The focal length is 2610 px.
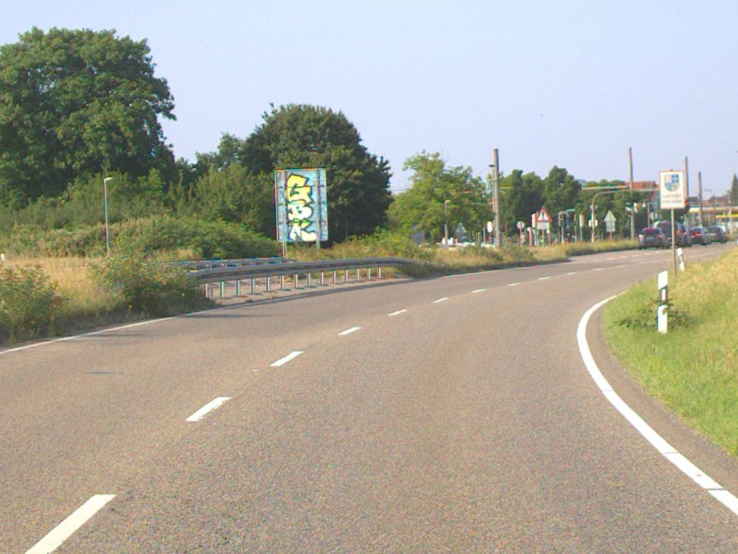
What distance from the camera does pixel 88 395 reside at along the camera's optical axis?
23905 millimetres

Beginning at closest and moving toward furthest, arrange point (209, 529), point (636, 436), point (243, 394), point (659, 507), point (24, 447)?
point (209, 529) → point (659, 507) → point (24, 447) → point (636, 436) → point (243, 394)

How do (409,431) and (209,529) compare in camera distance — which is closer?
(209,529)

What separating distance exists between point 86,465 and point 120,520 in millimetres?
3077

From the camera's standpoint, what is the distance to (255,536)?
13.1 metres

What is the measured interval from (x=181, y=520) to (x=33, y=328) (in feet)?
73.6

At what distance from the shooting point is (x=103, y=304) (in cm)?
4194

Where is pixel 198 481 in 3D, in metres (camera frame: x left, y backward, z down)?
(1.03, -15.83, 1.23)

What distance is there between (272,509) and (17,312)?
70.8 ft

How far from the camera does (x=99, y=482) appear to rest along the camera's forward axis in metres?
15.8

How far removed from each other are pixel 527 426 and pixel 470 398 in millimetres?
3523

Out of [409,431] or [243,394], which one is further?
[243,394]

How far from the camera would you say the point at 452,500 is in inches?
594

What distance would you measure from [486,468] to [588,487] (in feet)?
4.46

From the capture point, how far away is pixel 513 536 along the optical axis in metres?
13.2

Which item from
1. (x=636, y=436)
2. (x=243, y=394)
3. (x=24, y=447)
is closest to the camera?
(x=24, y=447)

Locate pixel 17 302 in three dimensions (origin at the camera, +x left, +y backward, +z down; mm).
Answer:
(4802, -35740, 350)

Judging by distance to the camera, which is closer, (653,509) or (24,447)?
(653,509)

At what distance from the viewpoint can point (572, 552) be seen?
41.5 feet

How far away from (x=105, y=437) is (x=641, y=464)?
4.02 meters

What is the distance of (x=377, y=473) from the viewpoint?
16.7 m

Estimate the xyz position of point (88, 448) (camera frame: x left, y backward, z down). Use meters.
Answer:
(1.94, -18.17, 1.18)

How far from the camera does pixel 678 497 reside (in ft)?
49.8
